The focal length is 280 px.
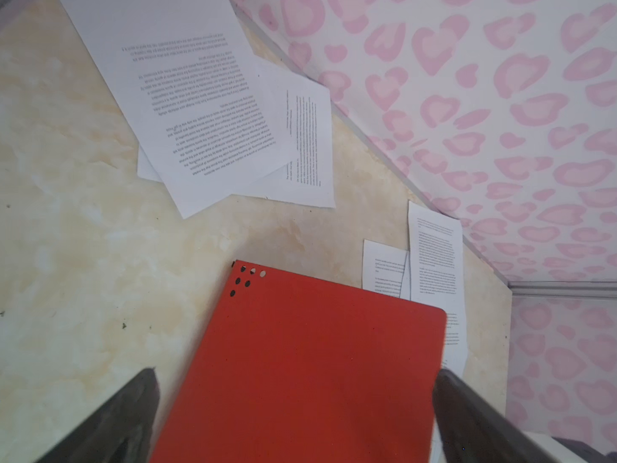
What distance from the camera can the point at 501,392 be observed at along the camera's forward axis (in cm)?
74.3

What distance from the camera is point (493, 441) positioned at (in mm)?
70

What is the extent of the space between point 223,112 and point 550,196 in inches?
24.61

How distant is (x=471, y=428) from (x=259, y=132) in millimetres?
401

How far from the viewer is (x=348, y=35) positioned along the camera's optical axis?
43.4 centimetres

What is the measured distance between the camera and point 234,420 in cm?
24.5

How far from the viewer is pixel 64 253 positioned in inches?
10.48

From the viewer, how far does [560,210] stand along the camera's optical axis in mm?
598

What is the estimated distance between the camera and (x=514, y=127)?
0.480 m

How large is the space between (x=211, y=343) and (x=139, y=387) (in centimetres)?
24.1

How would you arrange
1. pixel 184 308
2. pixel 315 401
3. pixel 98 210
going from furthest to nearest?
1. pixel 184 308
2. pixel 98 210
3. pixel 315 401

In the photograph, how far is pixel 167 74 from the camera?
1.129 ft

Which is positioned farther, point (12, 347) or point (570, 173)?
point (570, 173)

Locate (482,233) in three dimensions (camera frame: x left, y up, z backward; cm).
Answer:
(-43.7, -0.3, -74.0)

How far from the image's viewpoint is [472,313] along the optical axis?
28.03 inches

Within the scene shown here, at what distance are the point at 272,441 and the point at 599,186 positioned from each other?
26.01 inches

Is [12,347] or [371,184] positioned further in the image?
[371,184]

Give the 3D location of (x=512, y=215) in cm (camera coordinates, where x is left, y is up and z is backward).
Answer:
(-45.1, 3.4, -65.4)

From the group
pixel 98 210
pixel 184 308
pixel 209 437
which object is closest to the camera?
pixel 209 437

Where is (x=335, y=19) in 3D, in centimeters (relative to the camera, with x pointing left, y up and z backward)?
(-4.0, 29.7, -42.1)

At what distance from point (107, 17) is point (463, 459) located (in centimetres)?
46.0

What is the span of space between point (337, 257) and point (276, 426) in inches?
11.00

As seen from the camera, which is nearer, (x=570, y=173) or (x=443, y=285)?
(x=570, y=173)
